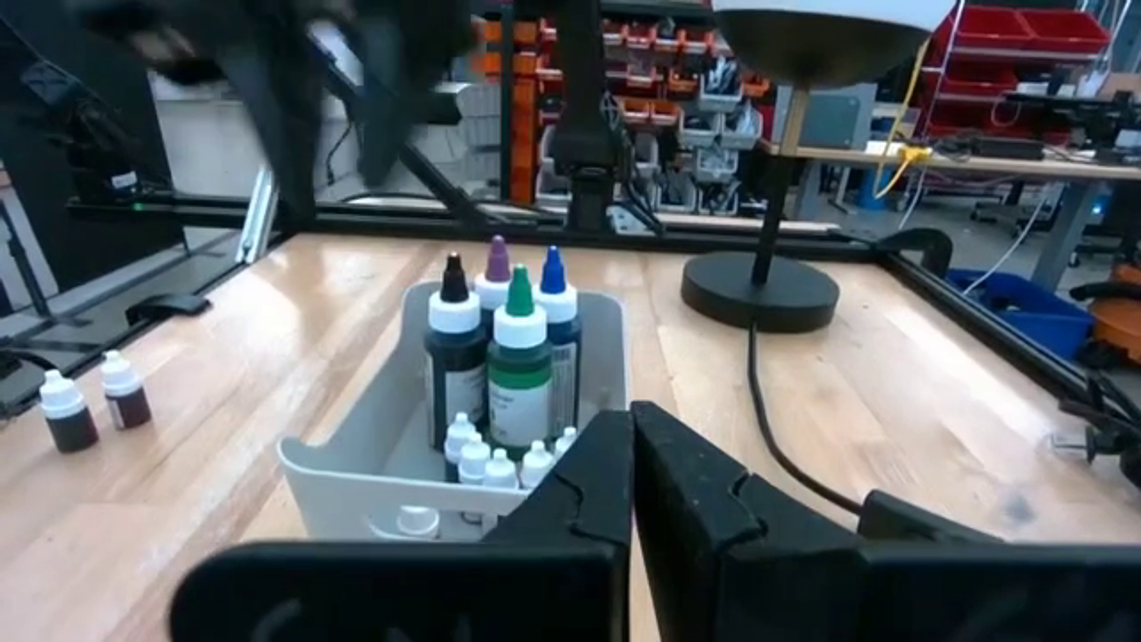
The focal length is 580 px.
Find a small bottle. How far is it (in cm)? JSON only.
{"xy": [61, 398], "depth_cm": 31.8}
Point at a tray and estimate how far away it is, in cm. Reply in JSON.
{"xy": [359, 496], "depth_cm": 20.9}
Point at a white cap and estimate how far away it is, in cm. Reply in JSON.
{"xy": [418, 519], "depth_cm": 21.1}
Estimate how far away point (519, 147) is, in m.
2.619
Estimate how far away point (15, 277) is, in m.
2.128
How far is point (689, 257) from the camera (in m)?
0.701
